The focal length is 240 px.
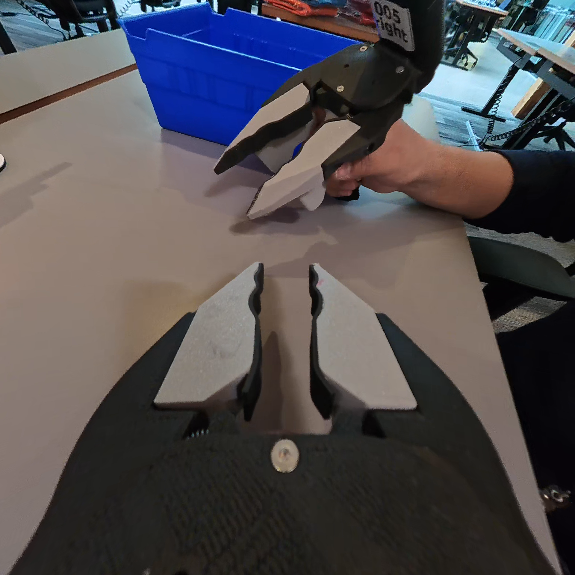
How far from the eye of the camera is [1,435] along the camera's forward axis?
13.1cm

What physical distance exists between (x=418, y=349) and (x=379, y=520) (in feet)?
0.165

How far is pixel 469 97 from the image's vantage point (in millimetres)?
3431

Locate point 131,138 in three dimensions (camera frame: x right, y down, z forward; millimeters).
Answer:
(-202, -192, 312)

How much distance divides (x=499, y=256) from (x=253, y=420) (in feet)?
1.483

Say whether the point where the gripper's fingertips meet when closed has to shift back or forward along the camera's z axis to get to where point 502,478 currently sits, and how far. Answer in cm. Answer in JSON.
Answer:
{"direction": "back", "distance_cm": 10.3}

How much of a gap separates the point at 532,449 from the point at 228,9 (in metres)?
0.674

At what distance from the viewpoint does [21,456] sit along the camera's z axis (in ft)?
0.418

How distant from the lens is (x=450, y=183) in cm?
27.3

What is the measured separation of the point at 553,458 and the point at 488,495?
0.925ft

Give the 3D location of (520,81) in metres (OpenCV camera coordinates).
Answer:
(3.597, -3.168, 3.717)

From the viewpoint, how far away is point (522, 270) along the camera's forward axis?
378 millimetres

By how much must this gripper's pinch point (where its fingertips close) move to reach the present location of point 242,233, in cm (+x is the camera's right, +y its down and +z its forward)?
(-4.5, -4.0, 9.2)

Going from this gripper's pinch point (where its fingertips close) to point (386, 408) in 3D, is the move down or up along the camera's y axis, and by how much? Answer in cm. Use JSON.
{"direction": "down", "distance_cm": 4.6}

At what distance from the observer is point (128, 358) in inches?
6.39

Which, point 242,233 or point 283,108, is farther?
point 242,233

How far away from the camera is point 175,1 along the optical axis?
2721mm

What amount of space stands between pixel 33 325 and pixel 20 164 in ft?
0.693

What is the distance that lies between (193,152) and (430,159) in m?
0.282

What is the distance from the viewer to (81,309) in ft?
0.579

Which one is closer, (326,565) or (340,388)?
(326,565)

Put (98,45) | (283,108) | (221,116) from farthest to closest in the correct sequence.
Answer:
(98,45), (221,116), (283,108)

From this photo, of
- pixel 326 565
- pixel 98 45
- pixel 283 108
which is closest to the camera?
pixel 326 565

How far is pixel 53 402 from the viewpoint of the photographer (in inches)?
5.62

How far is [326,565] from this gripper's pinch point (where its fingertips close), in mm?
129

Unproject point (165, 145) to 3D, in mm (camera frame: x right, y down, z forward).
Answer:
(-159, -184, 314)
